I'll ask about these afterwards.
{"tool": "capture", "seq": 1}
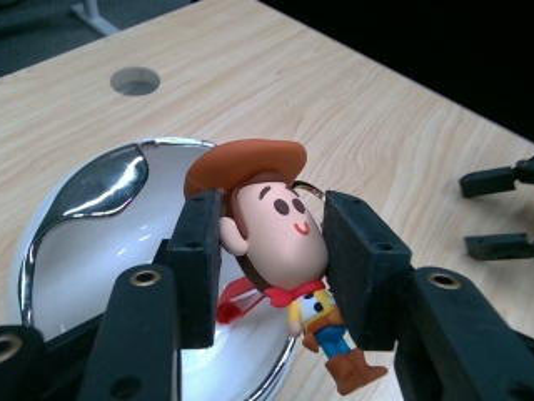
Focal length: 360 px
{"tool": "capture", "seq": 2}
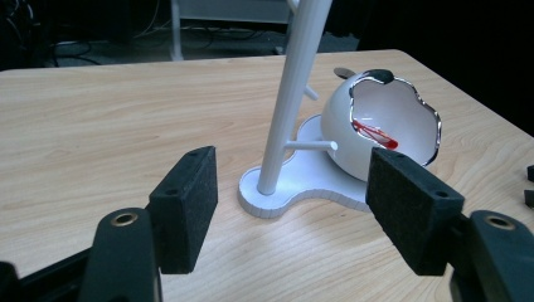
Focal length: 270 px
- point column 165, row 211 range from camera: 7.0cm
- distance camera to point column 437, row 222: 7.1cm
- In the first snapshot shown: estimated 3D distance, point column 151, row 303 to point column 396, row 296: 5.2cm
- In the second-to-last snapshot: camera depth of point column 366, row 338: 8.6cm
